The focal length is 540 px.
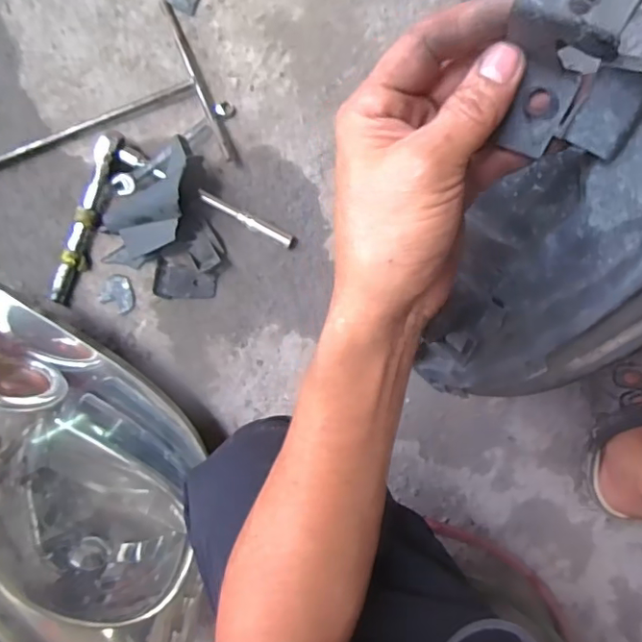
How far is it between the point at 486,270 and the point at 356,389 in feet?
0.36

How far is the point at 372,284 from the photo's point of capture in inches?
9.44

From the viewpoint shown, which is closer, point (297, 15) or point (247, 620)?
point (247, 620)

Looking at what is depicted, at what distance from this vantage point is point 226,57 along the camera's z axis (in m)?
0.63

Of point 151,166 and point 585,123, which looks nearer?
point 585,123

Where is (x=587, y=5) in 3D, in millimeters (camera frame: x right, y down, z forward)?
(96, -111, 200)

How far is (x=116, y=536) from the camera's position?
47.8 centimetres

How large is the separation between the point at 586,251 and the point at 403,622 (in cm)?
27.3

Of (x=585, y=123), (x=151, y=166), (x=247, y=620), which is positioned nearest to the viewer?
(x=585, y=123)

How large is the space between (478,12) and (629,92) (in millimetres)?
69

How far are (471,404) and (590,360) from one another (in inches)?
13.52

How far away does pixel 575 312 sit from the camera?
0.27 meters

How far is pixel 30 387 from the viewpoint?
0.54m

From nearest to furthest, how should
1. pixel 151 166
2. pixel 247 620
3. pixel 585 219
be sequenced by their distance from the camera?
pixel 585 219
pixel 247 620
pixel 151 166

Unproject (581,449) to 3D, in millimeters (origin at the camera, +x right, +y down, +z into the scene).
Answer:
(321, 159, 632)

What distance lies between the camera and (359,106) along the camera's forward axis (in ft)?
0.81

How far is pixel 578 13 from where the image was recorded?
202 mm

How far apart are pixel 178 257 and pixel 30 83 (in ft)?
0.78

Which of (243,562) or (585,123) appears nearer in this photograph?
(585,123)

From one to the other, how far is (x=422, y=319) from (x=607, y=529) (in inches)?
21.81

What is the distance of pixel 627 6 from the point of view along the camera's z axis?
194 mm

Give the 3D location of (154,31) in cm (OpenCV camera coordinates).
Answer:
(-17.7, -30.8, 62.7)

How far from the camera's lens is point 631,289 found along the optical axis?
0.24 meters
